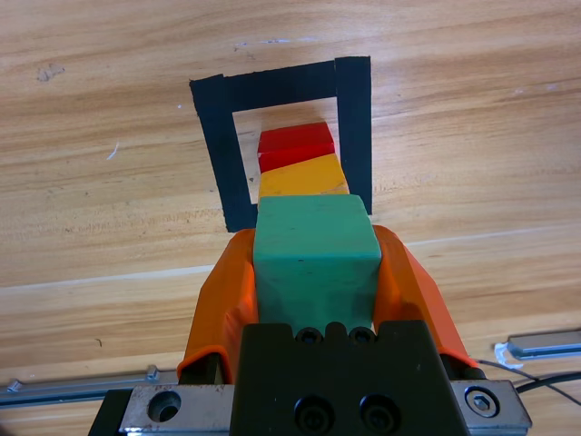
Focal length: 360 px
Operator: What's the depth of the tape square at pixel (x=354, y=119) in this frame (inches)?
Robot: Around 8.4 in.
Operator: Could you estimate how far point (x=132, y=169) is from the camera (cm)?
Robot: About 22.9 cm.
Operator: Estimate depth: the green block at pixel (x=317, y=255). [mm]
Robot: Approximately 113 mm.
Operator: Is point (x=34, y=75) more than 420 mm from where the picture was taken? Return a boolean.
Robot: False
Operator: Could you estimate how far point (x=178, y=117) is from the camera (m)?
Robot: The camera is 0.212 m from point (x=178, y=117).
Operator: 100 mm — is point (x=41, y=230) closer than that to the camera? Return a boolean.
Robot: False
